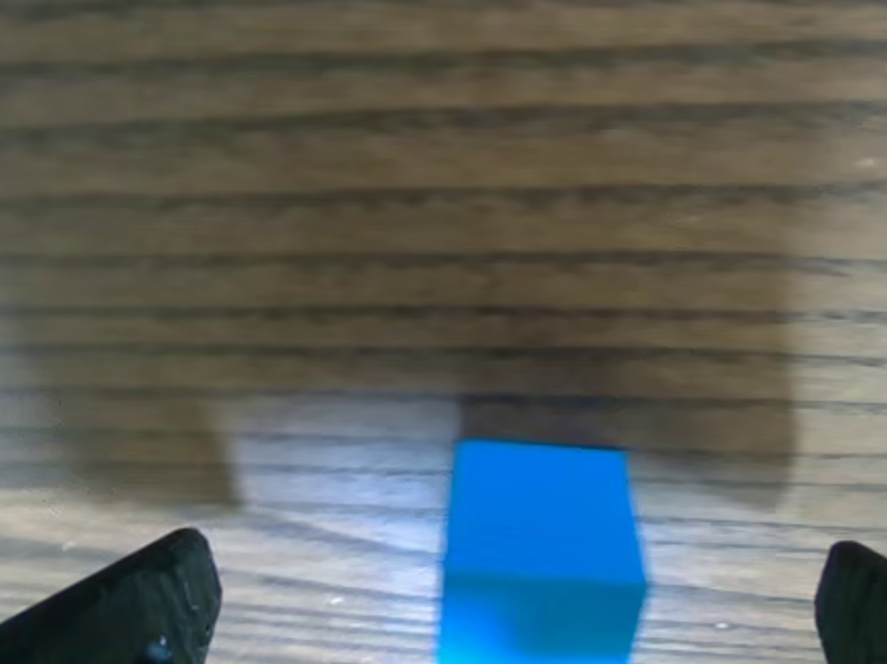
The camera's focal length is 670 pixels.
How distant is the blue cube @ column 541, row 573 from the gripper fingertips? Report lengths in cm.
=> 1.9 cm away.
